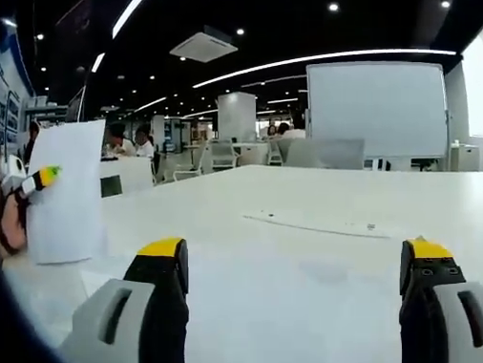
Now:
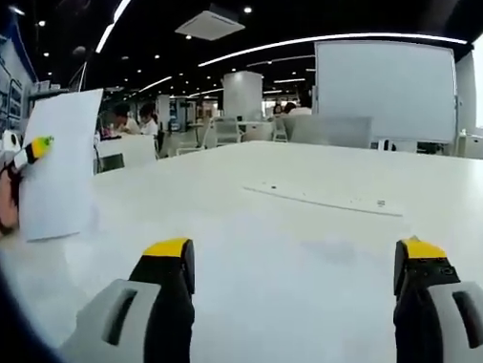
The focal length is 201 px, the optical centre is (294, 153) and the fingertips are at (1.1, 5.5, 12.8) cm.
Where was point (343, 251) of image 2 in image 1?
[340, 274]
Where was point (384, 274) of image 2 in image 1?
[377, 293]
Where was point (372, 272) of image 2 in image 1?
[367, 291]
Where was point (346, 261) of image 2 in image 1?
[341, 283]
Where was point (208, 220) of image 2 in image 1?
[208, 244]
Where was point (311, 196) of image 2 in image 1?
[308, 222]
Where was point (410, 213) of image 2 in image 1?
[406, 232]
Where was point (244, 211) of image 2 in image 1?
[245, 239]
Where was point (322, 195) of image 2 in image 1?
[318, 221]
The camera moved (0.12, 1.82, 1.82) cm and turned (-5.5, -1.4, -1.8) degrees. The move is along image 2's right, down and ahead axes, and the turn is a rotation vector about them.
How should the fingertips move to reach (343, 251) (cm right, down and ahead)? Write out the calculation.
In image 1: (340, 274)
Lens distortion: too large to triangulate
Depth by eye ≈ 19.2 cm
Right of the camera ≈ 5.3 cm
Down from the camera ≈ 10.5 cm
Offset = (right, down, depth) - fingertips = (5.3, 10.5, 19.2) - (1.1, 5.5, 12.8) = (4.2, 5.0, 6.4) cm
Is that point where the fingertips would close? no
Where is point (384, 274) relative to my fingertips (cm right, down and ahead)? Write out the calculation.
In image 1: (377, 293)
Lens distortion: too large to triangulate
Depth by eye ≈ 14.9 cm
Right of the camera ≈ 8.4 cm
Down from the camera ≈ 11.4 cm
Offset = (right, down, depth) - fingertips = (8.4, 11.4, 14.9) - (1.1, 5.5, 12.8) = (7.3, 5.9, 2.1) cm
Is that point where the fingertips would close? no
